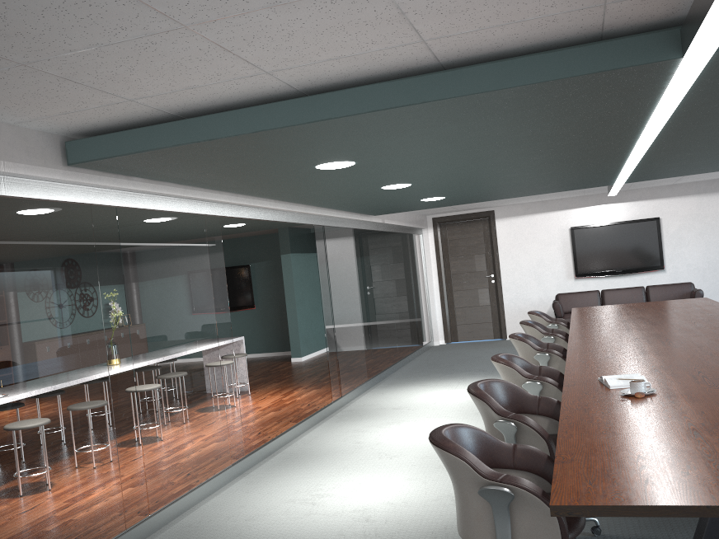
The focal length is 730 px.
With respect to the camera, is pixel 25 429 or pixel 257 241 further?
pixel 257 241

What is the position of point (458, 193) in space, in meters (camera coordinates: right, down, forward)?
(0.97, -0.75, 7.24)

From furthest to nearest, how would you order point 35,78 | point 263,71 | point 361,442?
point 361,442 > point 263,71 > point 35,78

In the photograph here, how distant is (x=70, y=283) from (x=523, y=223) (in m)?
9.29

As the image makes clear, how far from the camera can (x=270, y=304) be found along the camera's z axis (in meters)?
13.3

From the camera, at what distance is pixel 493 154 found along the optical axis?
4.80 m

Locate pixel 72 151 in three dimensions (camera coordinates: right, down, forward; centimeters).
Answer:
(-141, -58, 357)

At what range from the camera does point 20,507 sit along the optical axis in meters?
3.20

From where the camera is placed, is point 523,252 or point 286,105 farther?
point 523,252

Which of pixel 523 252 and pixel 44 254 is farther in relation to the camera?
pixel 523 252

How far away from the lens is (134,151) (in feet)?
11.4

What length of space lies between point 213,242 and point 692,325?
11.8 feet

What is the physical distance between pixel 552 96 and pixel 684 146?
107 inches

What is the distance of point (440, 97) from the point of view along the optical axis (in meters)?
3.05

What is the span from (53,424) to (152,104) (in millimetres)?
1594

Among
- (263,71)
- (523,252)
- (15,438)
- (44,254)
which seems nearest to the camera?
(263,71)

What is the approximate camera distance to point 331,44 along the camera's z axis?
105 inches

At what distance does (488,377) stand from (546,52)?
19.4 feet

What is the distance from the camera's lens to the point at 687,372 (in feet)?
11.8

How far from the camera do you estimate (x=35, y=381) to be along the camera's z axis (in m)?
3.38

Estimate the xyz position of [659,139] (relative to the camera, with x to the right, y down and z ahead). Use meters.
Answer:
(2.00, -0.86, 4.95)

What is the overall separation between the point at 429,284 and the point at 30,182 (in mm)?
9281

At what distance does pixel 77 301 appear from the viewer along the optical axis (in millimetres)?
3732
